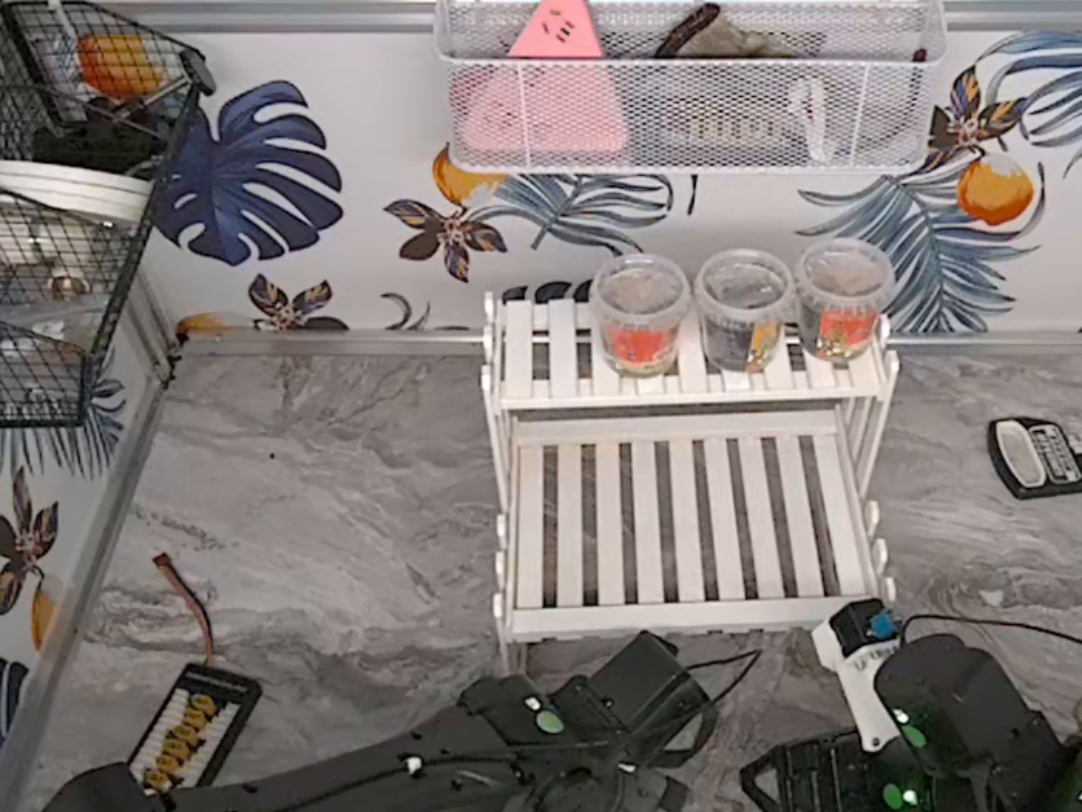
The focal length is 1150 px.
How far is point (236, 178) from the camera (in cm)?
111.8
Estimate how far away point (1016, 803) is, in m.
0.616
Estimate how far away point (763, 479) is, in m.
0.963
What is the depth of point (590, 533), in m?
0.928
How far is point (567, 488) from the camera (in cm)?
95.6
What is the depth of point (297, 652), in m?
1.007
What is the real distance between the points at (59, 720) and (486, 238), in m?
0.599
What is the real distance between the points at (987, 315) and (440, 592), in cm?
66.7
